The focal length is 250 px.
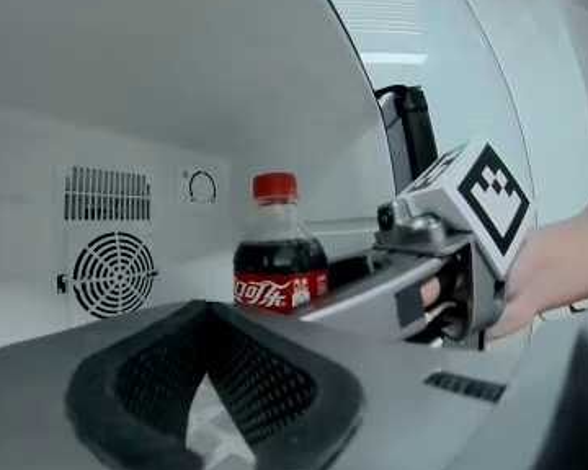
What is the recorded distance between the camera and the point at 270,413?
7.8 cm

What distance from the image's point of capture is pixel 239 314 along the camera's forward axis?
102 mm

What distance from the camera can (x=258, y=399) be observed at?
8.2cm

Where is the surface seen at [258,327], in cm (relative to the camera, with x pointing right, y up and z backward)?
(-1.2, -3.5, -9.4)

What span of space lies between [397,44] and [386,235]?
33.48 inches

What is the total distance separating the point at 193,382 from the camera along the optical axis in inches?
3.88

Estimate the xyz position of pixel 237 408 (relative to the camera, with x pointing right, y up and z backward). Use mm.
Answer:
(-18, -71, -92)

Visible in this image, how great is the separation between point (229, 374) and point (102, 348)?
0.173ft

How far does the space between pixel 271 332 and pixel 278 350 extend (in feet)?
0.039

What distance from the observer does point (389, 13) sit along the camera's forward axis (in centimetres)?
70.6

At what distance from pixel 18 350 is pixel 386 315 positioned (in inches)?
6.01

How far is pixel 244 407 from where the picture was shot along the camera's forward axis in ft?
0.291

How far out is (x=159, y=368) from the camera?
73 mm

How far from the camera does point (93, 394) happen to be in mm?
43

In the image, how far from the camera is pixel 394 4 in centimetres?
70.9

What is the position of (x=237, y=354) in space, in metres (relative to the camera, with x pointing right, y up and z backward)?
(-0.019, -0.047, -0.093)
